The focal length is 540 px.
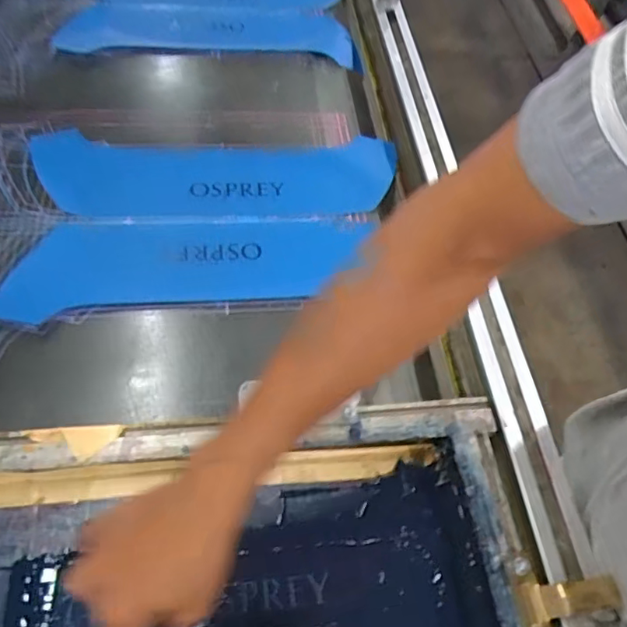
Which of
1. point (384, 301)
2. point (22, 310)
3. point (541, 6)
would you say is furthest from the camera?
point (541, 6)

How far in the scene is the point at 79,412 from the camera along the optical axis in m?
0.561

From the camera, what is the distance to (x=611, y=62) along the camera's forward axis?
25.1 cm

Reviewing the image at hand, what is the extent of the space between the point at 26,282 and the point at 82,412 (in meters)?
0.158

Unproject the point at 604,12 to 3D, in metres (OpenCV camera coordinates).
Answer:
(0.845, -0.875, 1.584)

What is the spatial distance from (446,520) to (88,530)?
326mm

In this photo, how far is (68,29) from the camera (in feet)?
2.611

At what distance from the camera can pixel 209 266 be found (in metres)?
0.655

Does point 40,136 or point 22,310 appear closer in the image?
point 22,310

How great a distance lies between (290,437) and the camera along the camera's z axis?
1.158 feet

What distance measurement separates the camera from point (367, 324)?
0.338 meters

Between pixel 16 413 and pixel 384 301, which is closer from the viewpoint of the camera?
pixel 384 301

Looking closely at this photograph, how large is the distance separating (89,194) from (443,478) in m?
0.528

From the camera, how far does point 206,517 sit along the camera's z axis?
35.0 cm

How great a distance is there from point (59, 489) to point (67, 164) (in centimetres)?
40.4

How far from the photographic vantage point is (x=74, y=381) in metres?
0.572

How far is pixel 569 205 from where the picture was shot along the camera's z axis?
0.916 feet

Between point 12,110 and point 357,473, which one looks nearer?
point 357,473

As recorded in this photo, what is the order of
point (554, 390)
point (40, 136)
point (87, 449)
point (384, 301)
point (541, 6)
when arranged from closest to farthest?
point (384, 301)
point (87, 449)
point (40, 136)
point (554, 390)
point (541, 6)

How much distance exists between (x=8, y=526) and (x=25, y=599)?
0.214ft

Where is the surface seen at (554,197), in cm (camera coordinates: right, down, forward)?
(12.4, -6.0, 28.1)

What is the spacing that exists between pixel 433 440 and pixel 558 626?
0.187 meters

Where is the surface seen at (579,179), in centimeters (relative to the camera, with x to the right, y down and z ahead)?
(13.0, -6.6, 26.6)
